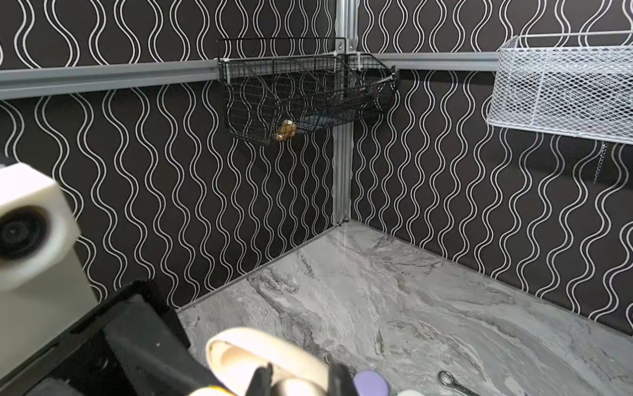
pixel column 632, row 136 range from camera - 43.5cm.
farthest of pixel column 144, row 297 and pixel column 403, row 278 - Pixel column 403, row 278.
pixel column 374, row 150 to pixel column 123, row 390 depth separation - 72.7cm.
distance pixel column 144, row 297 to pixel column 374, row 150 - 75.6cm.
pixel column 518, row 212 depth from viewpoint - 67.1cm.
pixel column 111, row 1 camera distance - 45.0cm.
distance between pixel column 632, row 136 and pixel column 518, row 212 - 25.6cm.
